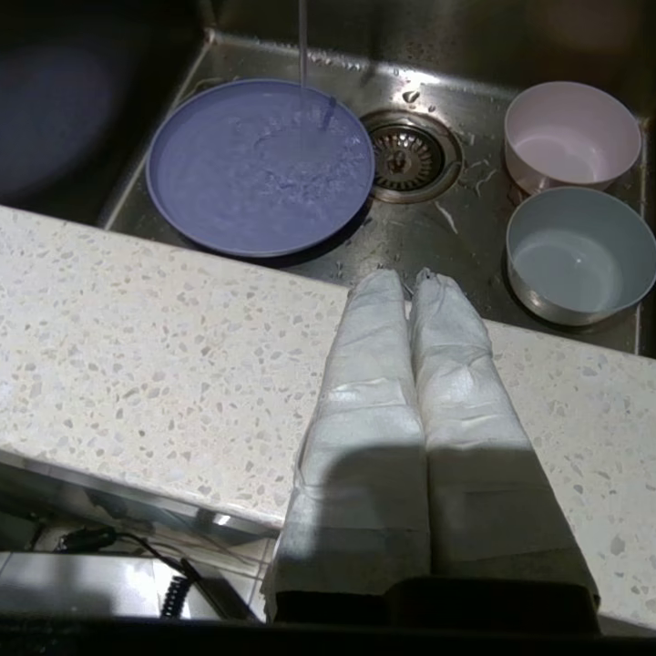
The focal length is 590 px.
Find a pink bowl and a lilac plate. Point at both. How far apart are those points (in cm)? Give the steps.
Pink bowl: pixel (572, 137), depth ≈ 56.3 cm
Lilac plate: pixel (261, 164), depth ≈ 54.3 cm
Offset across the image ≈ 29.8 cm
Depth offset = 56.3 - 54.3 = 2.0 cm
Distance = √(offset across the image² + depth offset²) = √(29.8² + 2.0²) = 29.9 cm
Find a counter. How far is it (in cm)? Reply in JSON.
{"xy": [36, 320], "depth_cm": 24.1}
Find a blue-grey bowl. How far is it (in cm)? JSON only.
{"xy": [581, 255], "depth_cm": 51.8}
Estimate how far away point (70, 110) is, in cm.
47.5
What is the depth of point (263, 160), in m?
0.545
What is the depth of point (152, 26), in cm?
56.1
